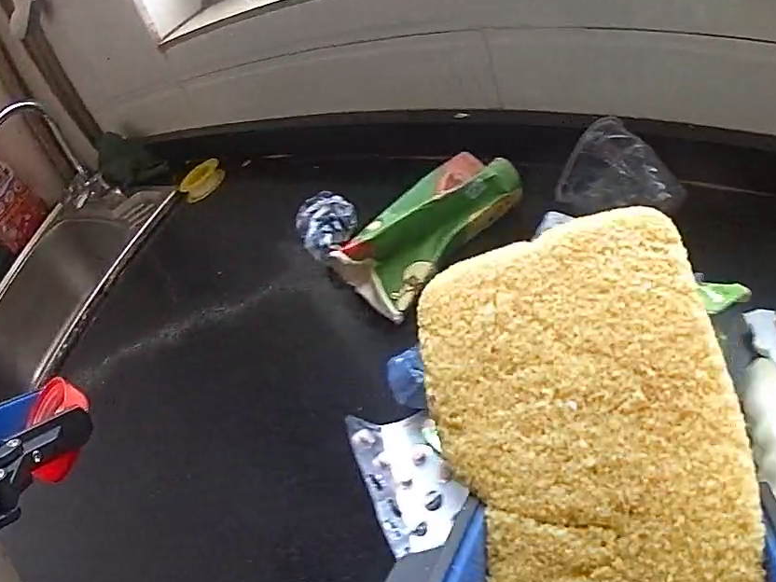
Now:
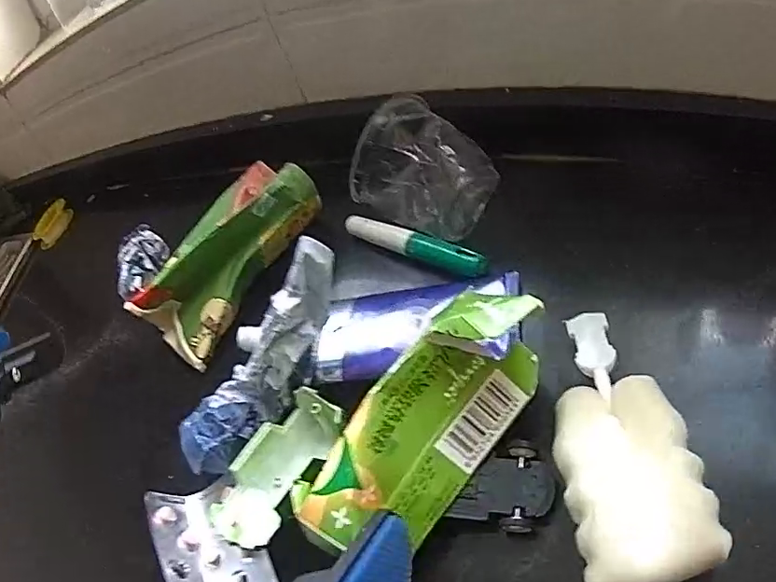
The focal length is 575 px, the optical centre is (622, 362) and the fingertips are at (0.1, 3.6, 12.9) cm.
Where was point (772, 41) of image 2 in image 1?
out of view
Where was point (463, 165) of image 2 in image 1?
[662, 183]
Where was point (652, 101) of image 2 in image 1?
out of view
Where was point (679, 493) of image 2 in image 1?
out of view
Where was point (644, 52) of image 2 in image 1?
out of view
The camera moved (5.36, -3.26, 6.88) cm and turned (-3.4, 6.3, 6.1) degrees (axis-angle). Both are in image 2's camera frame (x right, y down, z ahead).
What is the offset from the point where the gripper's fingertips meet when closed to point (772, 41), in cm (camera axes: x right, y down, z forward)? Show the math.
Match in image 1: out of view, so can't triangulate
Depth by eye ~ 25.3 cm
Right of the camera ~ 7.7 cm
Down from the camera ~ -16.4 cm
From the fingertips = (right, down, depth) - fingertips = (7.7, -16.4, 25.3) - (0.1, 3.6, 12.9) = (7.6, -20.0, 12.4) cm
Between the fingers? no
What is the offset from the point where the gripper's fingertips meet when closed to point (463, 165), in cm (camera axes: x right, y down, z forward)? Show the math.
Match in image 1: (662, 183)
Lens distortion: too large to triangulate
Depth by eye ~ 27.4 cm
Right of the camera ~ -8.1 cm
Down from the camera ~ -10.1 cm
From the fingertips = (right, down, depth) - fingertips = (-8.1, -10.1, 27.4) - (0.1, 3.6, 12.9) = (-8.2, -13.7, 14.5) cm
Between the fingers? no
